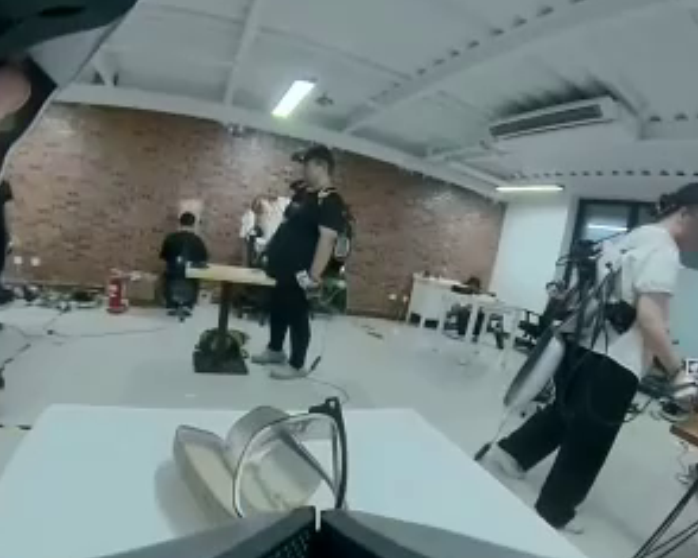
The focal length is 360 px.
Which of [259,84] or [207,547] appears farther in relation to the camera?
[259,84]

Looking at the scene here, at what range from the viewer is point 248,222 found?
14.293 feet

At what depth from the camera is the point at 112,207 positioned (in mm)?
3876

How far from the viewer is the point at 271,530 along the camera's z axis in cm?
7.9

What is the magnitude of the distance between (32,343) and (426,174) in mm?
5192

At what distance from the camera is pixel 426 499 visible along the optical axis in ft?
1.221

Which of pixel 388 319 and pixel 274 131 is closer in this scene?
pixel 274 131

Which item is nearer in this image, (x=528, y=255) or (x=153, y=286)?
(x=153, y=286)

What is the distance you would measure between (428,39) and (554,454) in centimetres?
319.3

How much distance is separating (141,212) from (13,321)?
2004mm

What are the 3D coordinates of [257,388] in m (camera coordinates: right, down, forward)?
(-0.615, 0.732, 2.307)

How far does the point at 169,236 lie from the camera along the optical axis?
396.6cm

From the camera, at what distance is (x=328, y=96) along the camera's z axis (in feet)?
12.329

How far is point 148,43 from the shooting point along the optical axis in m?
3.053

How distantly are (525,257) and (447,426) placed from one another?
12.225ft

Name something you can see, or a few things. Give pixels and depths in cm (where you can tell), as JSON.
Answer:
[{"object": "case", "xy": [195, 461], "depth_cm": 28.9}, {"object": "glasses", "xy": [290, 447]}]

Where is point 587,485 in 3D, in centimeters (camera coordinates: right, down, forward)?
(105.8, 84.6, 126.7)

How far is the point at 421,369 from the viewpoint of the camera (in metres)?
3.356
